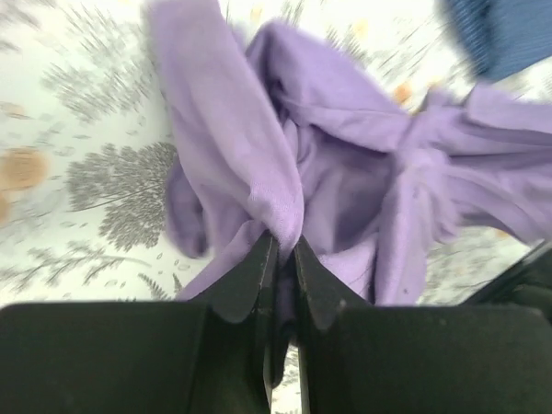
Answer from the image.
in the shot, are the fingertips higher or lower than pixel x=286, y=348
higher
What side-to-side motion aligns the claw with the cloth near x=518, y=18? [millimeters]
right: 258
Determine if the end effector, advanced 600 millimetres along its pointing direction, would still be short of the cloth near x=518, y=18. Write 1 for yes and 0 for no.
0
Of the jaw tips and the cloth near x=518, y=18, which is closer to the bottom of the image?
the jaw tips
